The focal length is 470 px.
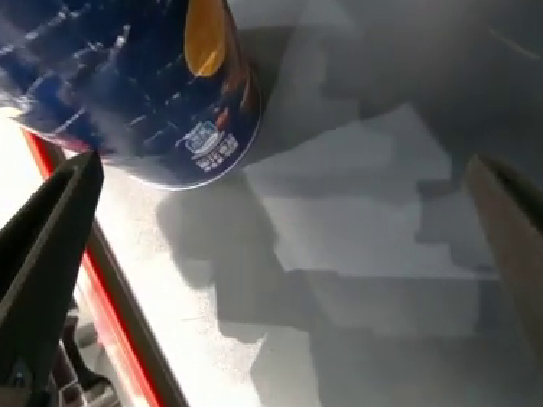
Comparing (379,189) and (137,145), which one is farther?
(379,189)

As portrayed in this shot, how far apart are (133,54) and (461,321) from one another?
0.460ft

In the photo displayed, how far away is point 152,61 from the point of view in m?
0.103

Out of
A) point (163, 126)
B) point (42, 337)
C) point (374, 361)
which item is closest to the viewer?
point (42, 337)

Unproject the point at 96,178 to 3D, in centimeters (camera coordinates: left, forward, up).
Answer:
(4.3, 11.5, 0.6)

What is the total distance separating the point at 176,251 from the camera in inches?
7.36

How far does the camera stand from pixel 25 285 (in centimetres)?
7.9

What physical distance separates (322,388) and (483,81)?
0.130 metres

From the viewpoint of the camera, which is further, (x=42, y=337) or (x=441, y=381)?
(x=441, y=381)

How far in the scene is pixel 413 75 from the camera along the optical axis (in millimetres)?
185

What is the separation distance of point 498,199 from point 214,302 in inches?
4.41

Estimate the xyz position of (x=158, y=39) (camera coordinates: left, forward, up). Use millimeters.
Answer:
(25, 100, 36)

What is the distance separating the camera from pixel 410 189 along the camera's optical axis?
179mm

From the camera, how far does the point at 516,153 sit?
176mm

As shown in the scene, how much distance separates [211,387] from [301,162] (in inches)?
3.61

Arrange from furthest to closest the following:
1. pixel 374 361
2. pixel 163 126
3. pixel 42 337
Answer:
pixel 374 361 > pixel 163 126 > pixel 42 337

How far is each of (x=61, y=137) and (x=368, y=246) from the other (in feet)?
0.374

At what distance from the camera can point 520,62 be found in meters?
0.180

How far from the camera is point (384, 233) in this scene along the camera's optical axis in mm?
178

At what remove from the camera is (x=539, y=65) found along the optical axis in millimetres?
179

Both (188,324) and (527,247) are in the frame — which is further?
(188,324)

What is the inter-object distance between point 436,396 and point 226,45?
0.449ft

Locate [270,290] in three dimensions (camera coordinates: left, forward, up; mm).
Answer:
(0, 181, -33)
